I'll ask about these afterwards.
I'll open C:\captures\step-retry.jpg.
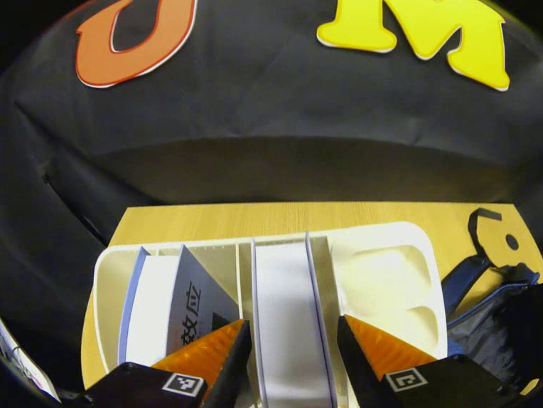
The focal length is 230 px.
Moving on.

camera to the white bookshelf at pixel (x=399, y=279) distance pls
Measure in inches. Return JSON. {"value_in": 6.7}
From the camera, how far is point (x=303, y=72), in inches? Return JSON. {"value_in": 10.4}
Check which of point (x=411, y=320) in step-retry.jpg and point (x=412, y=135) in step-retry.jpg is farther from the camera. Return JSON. {"value": "point (x=412, y=135) in step-retry.jpg"}
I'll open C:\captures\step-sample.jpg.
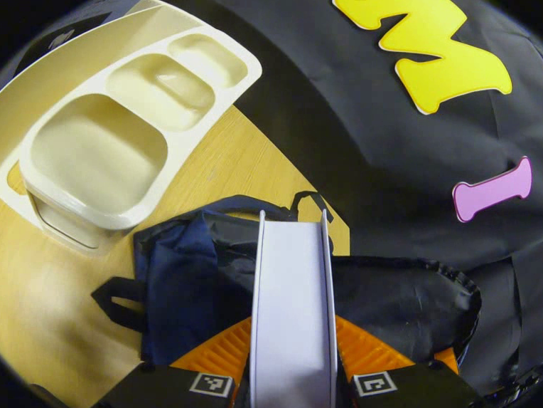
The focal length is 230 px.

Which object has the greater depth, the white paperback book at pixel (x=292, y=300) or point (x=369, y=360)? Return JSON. {"value": "white paperback book at pixel (x=292, y=300)"}
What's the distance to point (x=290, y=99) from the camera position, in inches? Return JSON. {"value_in": 16.4}
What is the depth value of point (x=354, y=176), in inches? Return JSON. {"value_in": 21.2}
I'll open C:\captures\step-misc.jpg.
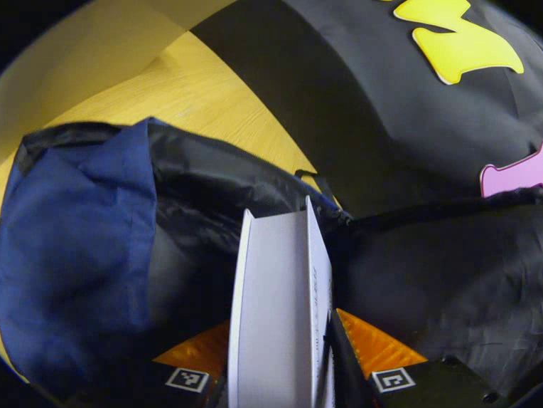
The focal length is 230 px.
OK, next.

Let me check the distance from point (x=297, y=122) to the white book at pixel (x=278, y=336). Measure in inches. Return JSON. {"value_in": 16.9}
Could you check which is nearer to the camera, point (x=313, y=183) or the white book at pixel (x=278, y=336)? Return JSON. {"value": "white book at pixel (x=278, y=336)"}
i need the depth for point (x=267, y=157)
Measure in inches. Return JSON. {"value_in": 14.1}
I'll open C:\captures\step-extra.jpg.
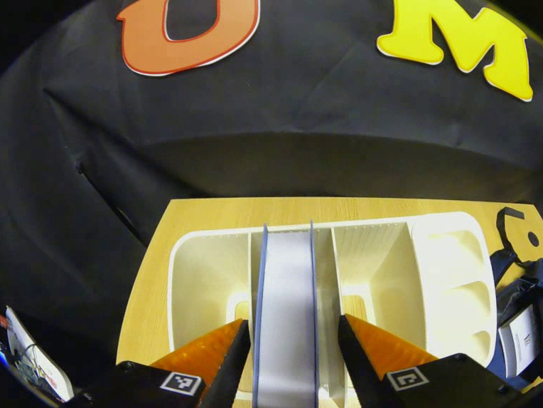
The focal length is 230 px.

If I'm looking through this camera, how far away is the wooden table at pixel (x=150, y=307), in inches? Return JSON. {"value_in": 13.2}
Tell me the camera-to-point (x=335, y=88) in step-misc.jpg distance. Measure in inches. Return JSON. {"value_in": 13.5}
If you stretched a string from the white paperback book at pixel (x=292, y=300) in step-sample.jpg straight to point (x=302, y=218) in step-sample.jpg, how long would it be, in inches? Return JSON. {"value_in": 17.0}
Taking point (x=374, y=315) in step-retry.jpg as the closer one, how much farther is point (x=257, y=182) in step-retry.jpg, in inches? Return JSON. {"value_in": 10.7}
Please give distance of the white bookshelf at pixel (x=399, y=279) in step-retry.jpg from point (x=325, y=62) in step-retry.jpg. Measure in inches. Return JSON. {"value_in": 12.4}
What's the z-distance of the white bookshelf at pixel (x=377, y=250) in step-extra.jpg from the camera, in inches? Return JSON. {"value_in": 9.3}
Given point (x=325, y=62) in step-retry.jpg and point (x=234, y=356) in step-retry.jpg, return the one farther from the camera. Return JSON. {"value": "point (x=325, y=62) in step-retry.jpg"}
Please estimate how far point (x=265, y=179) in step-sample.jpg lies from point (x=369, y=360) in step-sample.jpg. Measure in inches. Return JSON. {"value_in": 17.1}
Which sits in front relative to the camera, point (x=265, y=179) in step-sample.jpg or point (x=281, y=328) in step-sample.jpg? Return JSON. {"value": "point (x=281, y=328) in step-sample.jpg"}
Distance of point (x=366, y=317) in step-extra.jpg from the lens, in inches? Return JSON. {"value_in": 11.1}
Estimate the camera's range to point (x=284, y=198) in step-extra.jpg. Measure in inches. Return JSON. {"value_in": 19.3}
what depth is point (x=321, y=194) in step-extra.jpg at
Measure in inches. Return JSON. {"value_in": 18.6}
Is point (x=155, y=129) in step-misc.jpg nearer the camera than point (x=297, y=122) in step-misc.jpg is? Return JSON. {"value": true}
